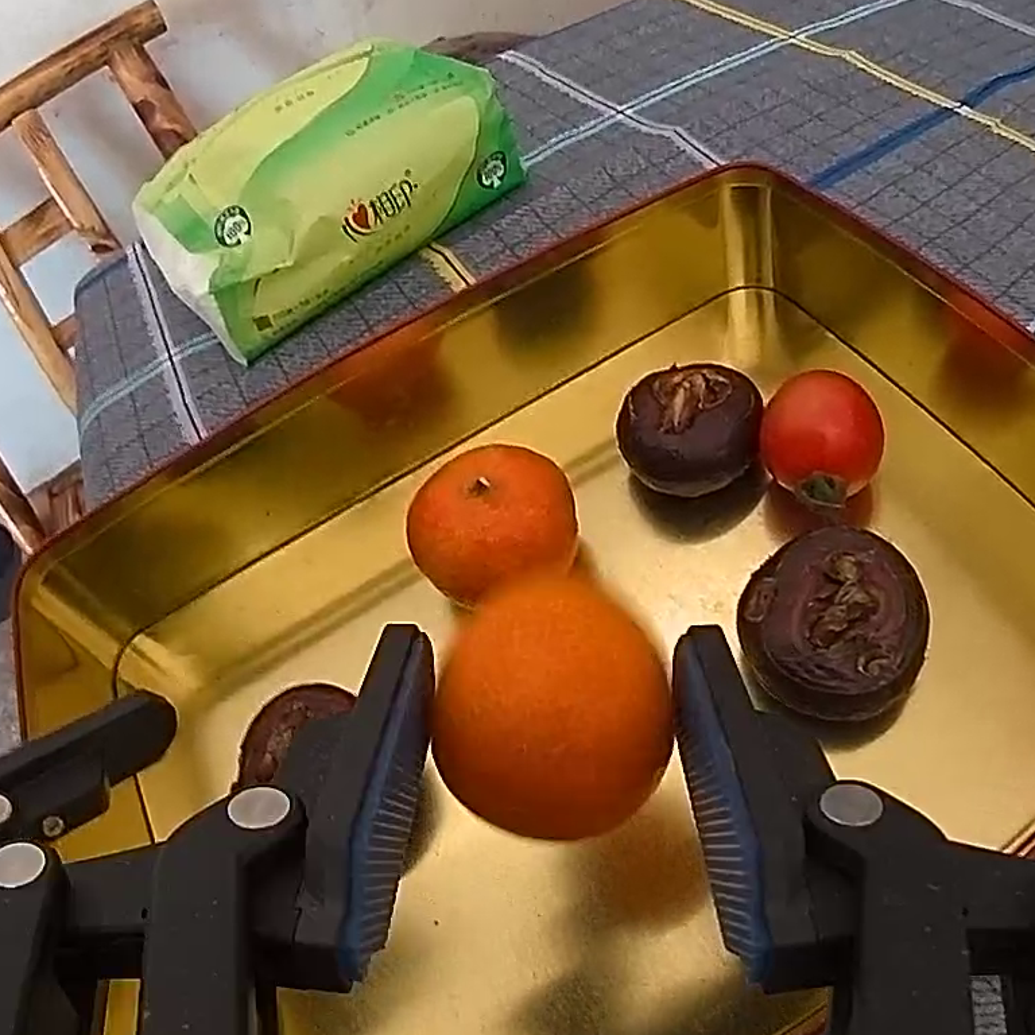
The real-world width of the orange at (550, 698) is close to 33 millimeters.
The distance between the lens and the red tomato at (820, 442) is 184 millimeters.
